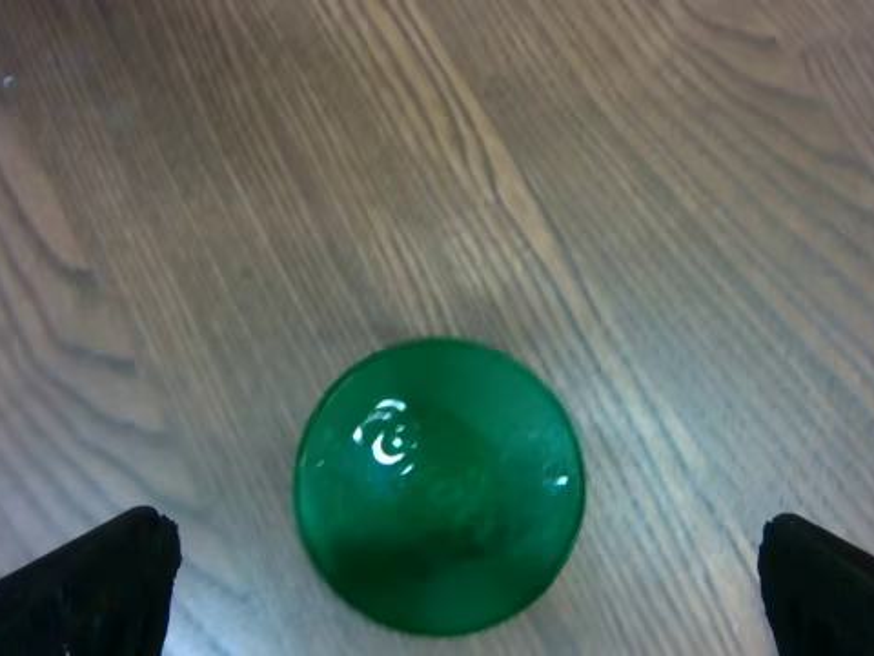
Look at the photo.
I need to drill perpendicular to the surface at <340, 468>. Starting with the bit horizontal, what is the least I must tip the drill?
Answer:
87 degrees
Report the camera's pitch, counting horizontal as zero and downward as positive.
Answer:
81 degrees
